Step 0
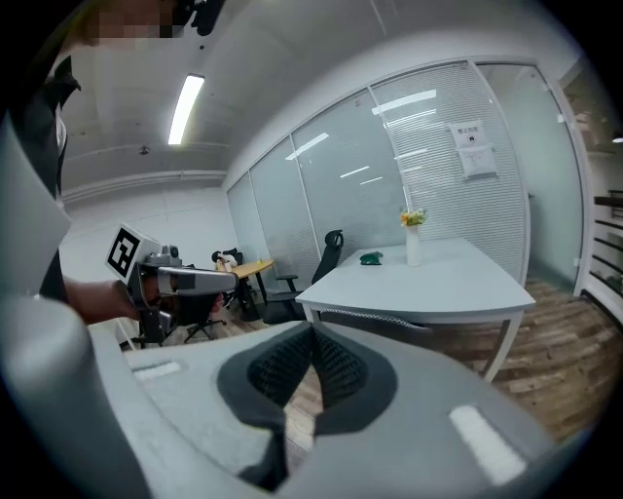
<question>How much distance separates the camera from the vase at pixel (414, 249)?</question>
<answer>Approximately 2.4 feet.</answer>
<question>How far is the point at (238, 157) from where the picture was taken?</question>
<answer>7.8 feet.</answer>
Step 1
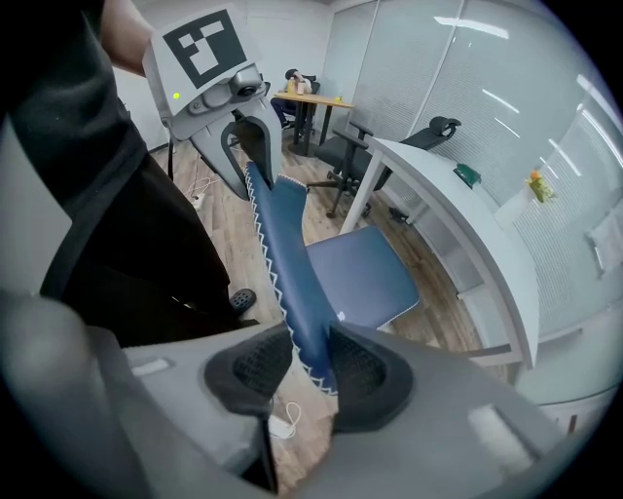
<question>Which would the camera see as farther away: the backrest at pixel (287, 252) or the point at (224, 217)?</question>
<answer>the point at (224, 217)</answer>
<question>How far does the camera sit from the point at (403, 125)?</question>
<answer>3.5 feet from the camera.</answer>
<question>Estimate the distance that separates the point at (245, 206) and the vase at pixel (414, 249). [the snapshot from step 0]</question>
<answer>Straight line: 9.0 feet.</answer>
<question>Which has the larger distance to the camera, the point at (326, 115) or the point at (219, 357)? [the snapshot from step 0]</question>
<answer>The point at (326, 115) is further.</answer>
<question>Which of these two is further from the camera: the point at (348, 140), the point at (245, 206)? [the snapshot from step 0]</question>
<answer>That's the point at (245, 206).</answer>
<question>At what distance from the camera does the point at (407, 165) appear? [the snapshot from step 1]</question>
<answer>About 1.4 feet.</answer>
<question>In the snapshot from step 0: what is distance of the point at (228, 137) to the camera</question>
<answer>8.2 feet from the camera.</answer>
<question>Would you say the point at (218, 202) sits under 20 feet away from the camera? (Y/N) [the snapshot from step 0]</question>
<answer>Y</answer>
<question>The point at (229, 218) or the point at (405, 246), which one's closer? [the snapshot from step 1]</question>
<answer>Looks like the point at (229, 218).</answer>
